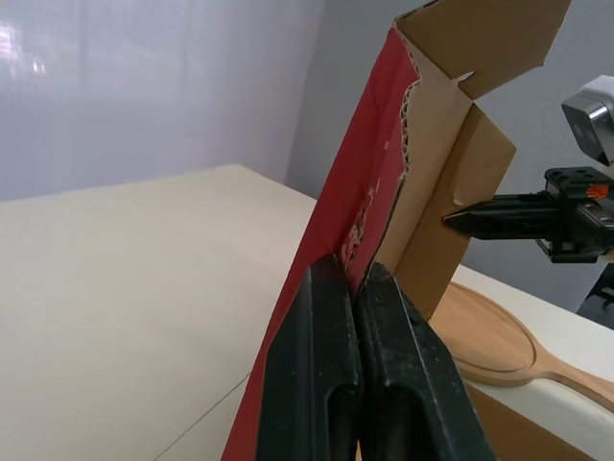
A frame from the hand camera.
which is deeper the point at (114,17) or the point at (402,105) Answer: the point at (114,17)
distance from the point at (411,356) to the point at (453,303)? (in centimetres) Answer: roughly 48.0 centimetres
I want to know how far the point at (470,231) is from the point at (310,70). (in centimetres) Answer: roughly 73.4 centimetres
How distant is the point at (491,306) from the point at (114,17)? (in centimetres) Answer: roughly 66.4 centimetres
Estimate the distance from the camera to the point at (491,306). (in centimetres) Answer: roughly 52.5 centimetres
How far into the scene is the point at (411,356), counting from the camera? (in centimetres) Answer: roughly 6.0 centimetres
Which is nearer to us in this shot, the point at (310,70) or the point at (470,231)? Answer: the point at (470,231)
